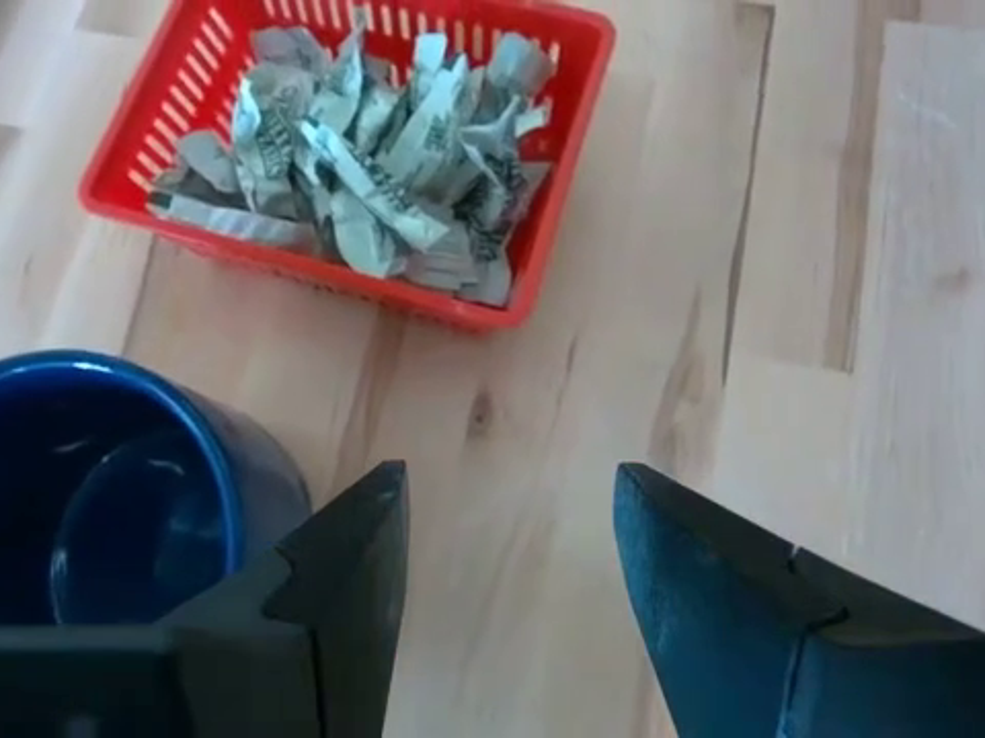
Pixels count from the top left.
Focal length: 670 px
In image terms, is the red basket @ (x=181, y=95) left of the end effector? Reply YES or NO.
YES

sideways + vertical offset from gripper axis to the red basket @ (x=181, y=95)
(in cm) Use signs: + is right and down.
(-11.0, -6.9)

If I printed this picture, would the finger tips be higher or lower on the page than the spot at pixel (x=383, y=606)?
higher

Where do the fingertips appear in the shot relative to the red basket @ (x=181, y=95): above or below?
below

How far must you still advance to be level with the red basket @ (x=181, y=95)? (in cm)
16.4

